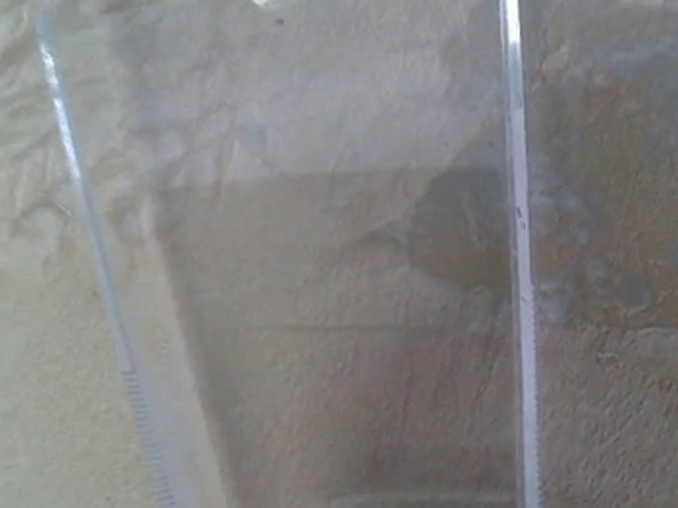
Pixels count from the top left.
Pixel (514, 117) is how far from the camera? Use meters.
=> 0.118
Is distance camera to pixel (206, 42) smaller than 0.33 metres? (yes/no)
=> yes
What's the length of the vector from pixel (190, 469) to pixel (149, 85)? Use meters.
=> 0.068
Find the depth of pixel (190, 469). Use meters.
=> 0.128
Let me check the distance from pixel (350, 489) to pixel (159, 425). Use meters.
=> 0.036
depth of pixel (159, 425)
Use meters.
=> 0.132
